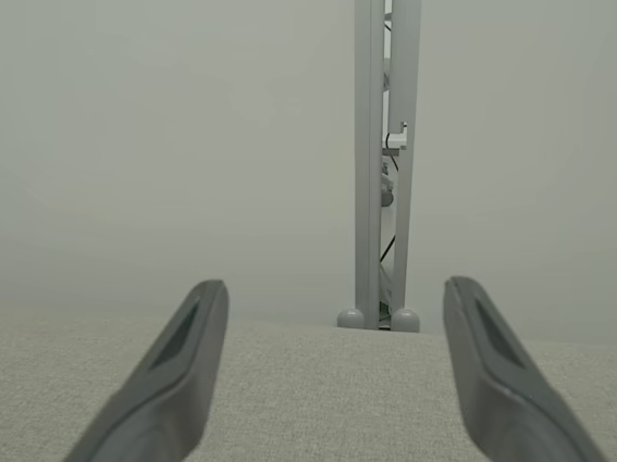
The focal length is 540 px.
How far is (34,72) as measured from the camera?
0.723 metres

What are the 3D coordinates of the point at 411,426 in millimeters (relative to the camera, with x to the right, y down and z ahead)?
(65, 123, 329)

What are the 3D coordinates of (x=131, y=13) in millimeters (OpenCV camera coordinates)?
(-222, -273, 684)

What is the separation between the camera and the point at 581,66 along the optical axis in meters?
0.619

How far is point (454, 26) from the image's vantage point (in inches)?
25.04

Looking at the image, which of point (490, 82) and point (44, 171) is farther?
point (44, 171)

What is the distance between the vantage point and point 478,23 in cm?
62.9

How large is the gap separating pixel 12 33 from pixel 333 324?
1.901 feet

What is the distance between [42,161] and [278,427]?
1.955 feet

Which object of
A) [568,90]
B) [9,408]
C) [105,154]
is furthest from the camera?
[105,154]

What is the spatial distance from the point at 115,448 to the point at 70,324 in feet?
1.535

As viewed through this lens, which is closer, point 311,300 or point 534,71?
point 534,71

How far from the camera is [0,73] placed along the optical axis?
729mm

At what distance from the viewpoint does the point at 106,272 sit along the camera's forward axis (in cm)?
79.8

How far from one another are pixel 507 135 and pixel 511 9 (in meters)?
0.145

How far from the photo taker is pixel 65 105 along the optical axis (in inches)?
28.78

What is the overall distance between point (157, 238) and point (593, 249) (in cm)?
59.3

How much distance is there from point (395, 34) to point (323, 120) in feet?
0.443

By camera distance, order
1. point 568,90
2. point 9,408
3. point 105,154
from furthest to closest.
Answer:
point 105,154
point 568,90
point 9,408

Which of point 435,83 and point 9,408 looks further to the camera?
point 435,83

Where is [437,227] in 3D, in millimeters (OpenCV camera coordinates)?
(174, -4, 713)

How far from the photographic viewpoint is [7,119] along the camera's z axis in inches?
29.41

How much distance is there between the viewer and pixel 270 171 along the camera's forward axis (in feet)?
2.360
